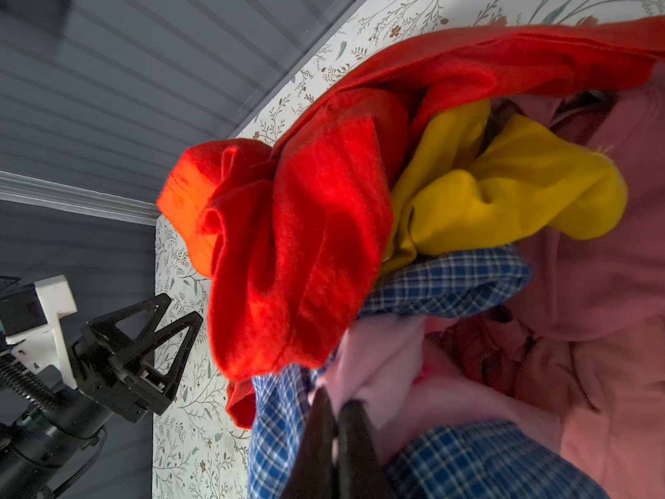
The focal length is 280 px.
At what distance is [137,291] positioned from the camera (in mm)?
791

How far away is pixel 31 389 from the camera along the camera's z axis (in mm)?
248

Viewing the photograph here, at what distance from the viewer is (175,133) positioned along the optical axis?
0.617m

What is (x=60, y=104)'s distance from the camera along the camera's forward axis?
0.507 metres

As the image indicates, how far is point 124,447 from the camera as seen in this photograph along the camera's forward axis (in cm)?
67.4

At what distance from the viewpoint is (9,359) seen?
0.786ft

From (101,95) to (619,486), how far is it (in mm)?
780

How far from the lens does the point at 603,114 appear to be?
6.38 inches

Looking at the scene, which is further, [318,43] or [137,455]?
[137,455]

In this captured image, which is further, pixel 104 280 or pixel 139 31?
pixel 104 280

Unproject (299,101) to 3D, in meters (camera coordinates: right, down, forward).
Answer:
(-0.056, -0.233, 0.464)

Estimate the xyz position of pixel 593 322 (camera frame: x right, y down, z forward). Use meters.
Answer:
(0.146, 0.038, 0.154)

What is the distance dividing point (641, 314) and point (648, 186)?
0.061 m

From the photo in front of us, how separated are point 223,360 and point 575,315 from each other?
189 mm

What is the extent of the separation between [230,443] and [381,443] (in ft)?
1.682

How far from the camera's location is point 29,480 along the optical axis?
0.794 feet

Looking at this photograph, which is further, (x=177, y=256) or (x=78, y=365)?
(x=177, y=256)
